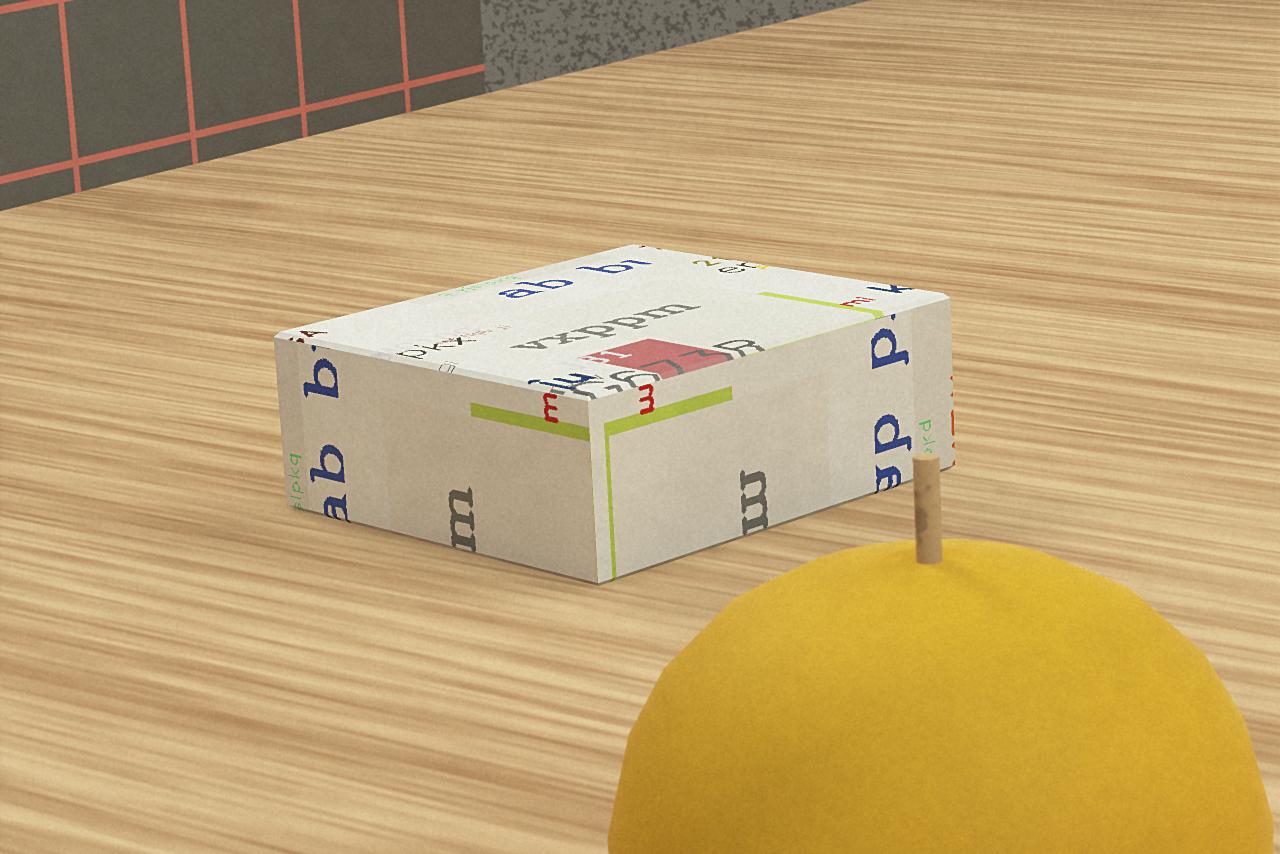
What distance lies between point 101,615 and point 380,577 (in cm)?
4.2

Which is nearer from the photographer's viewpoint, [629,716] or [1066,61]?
[629,716]

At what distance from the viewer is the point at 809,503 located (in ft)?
1.858

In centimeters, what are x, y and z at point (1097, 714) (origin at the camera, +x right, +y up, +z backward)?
(4.1, -2.6, -32.3)

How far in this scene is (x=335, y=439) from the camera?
1.884 feet

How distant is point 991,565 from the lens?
1.112ft

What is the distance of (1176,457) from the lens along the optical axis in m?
0.590

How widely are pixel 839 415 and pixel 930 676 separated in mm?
246

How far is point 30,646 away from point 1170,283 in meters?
0.278

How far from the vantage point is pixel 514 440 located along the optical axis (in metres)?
0.543

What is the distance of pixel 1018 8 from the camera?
1.087m

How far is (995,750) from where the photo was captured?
31.9cm

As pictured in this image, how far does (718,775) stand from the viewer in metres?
0.327

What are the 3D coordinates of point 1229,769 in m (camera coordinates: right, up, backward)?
(0.054, -0.031, -0.331)

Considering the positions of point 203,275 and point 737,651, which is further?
point 203,275

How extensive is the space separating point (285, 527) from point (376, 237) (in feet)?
0.755

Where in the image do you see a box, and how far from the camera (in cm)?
[614, 408], 53.3 cm

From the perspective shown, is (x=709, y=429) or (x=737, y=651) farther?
(x=709, y=429)
